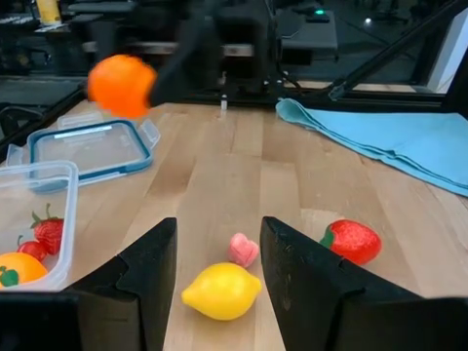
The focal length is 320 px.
**Question:** Which way does the yellow lemon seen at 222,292 slide in the picture if it's pulled toward the orange fruit seen at 121,79, right or left?
A) right
B) left
**Answer:** B

**Question:** If the image were rotated 90 degrees clockwise, would the orange fruit seen at 121,79 be below or above the strawberry seen at 350,238?
A) below
B) above
**Answer:** B

**Question:** If the strawberry seen at 350,238 were shoved sideways into the yellow lemon, which side of the strawberry seen at 350,238 would take the hit, right or left, as the camera sees it?
A) left
B) right
**Answer:** A

